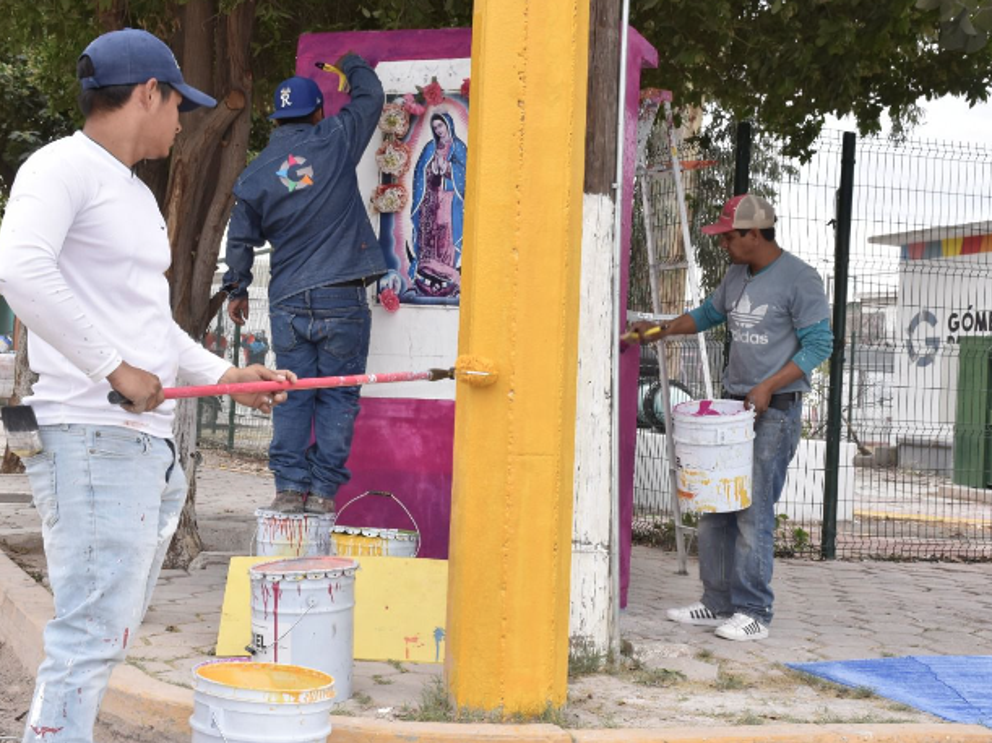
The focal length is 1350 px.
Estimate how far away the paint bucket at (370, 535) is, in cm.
581.2
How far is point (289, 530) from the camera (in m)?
5.738
